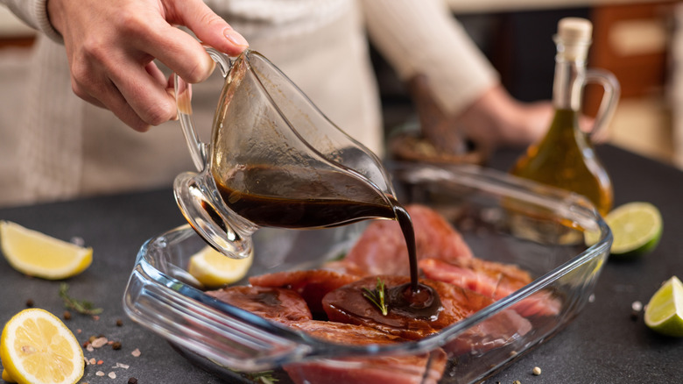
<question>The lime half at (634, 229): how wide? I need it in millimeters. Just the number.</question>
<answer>52</answer>
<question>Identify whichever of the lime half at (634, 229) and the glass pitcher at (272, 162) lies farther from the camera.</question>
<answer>lime half</answer>
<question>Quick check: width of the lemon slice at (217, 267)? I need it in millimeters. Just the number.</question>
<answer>29</answer>
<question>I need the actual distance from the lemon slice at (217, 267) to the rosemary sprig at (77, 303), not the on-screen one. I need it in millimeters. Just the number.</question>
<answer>119</answer>
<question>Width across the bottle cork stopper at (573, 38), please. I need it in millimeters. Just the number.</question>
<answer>32</answer>
